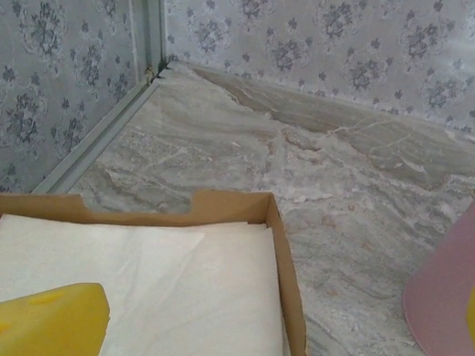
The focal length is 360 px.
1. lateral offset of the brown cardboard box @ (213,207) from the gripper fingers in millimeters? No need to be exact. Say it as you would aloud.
left: fifty-seven millimetres
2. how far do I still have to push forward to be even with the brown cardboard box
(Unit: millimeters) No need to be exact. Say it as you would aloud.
one hundred seventy-four millimetres
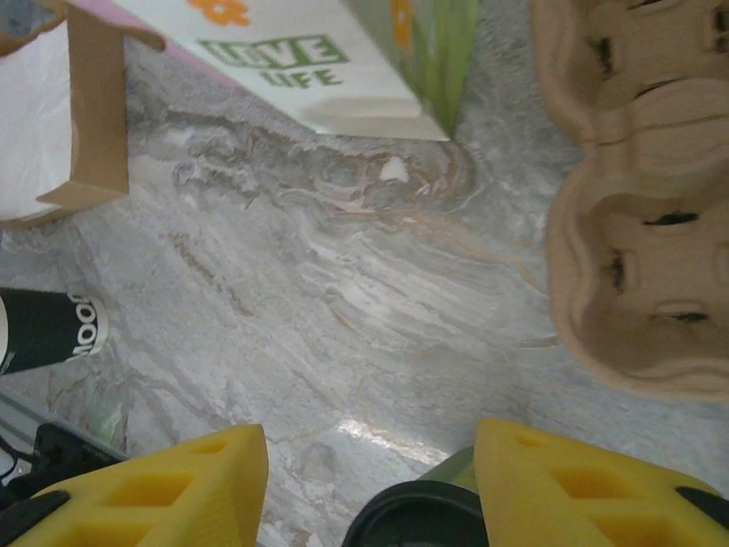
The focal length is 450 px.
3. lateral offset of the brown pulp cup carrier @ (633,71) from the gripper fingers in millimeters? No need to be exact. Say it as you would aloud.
right: one hundred thirty-two millimetres
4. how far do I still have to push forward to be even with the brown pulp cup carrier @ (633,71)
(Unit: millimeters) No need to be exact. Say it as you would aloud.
one hundred seventy millimetres
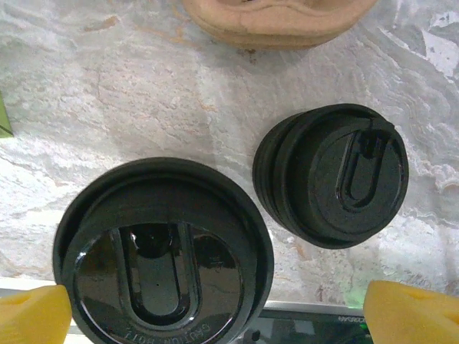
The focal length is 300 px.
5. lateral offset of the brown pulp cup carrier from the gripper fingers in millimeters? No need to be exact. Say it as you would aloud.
right: twenty-eight millimetres
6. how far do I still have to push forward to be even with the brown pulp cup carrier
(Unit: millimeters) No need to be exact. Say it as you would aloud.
eighty-eight millimetres
